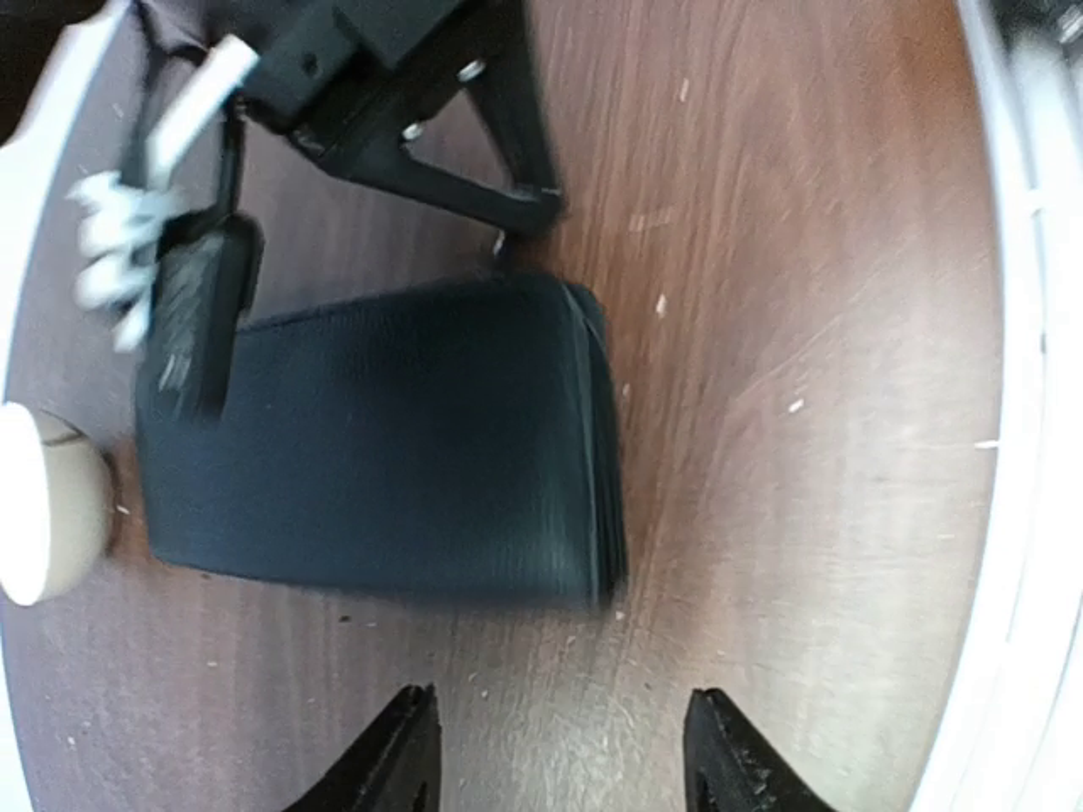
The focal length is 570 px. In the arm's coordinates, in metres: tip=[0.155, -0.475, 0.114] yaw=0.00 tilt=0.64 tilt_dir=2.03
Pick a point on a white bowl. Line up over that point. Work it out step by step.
White bowl: at (76, 532)
Spot straight below the gripper: (648, 621)
Gap right in the image: about -0.287 m
Gap up in the image: about 0.013 m
Image right, in the arm's axes = (cos(yaw), sin(yaw)) = (cos(0.00), sin(0.00)) = (1.000, 0.000)
Image up, in the arm's axes = (-sin(yaw), cos(yaw)) = (0.000, 1.000)
Move = gap right * image right + gap up * image up = -0.287 * (1.000, 0.000) + 0.013 * (0.000, 1.000) = (-0.287, 0.013) m
New position = tip + move = (0.155, -0.475) + (-0.287, 0.013) = (-0.132, -0.462) m
Length of the move = sqrt((-0.287)^2 + 0.013^2) = 0.287 m
Already lined up (within 0.02 m)? 0.287 >= 0.02, so no
